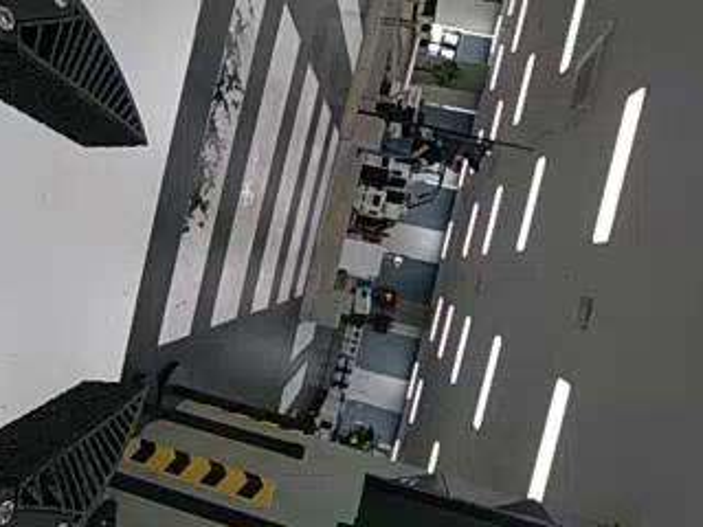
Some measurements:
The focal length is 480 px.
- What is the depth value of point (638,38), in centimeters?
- I'd estimate 434.1 centimeters.
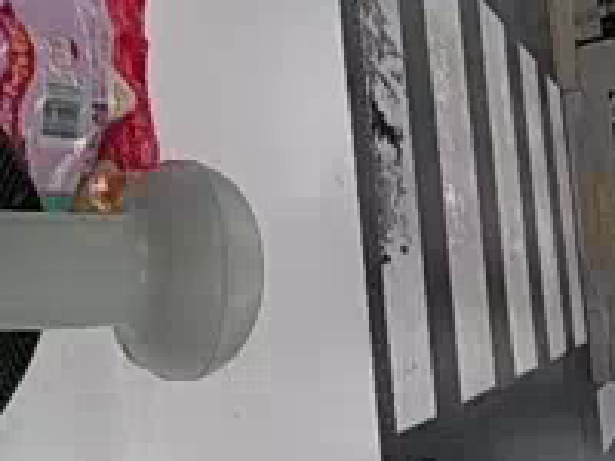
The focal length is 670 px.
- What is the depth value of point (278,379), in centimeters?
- I'd estimate 46.6 centimeters.
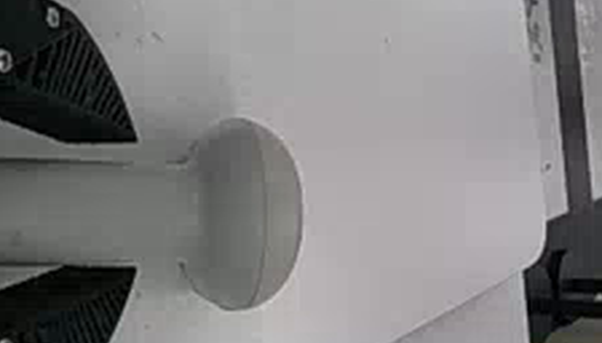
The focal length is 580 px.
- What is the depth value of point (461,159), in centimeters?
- I'd estimate 41.7 centimeters.
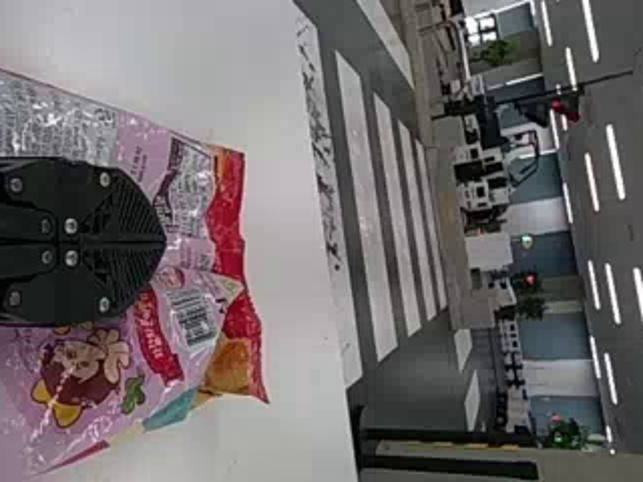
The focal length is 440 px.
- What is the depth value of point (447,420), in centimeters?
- I'd estimate 490.9 centimeters.
